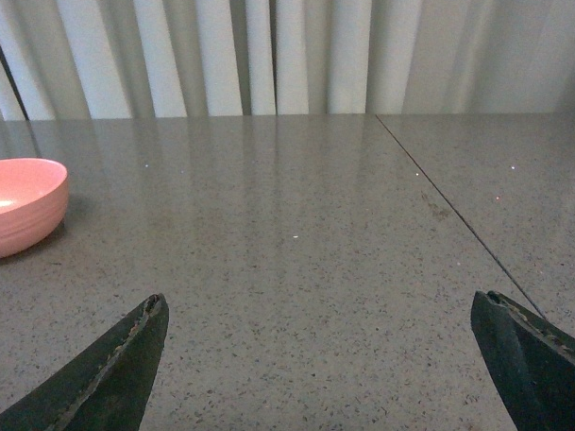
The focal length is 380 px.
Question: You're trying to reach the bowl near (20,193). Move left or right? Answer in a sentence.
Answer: The bowl near (20,193) lies to the gripper's left.

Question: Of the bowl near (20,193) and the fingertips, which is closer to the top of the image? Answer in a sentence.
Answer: The bowl near (20,193) is closer to the top edge than the fingertips.

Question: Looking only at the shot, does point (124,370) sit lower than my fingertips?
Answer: Yes.

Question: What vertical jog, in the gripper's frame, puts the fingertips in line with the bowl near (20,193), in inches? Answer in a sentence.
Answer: The up/down offset of the bowl near (20,193) from the tool axis, in the gripper's frame, is 4.0in down.

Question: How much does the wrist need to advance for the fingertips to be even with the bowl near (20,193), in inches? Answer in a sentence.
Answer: For the fingertips to be even with the bowl near (20,193), the arm must advance 10.5in.

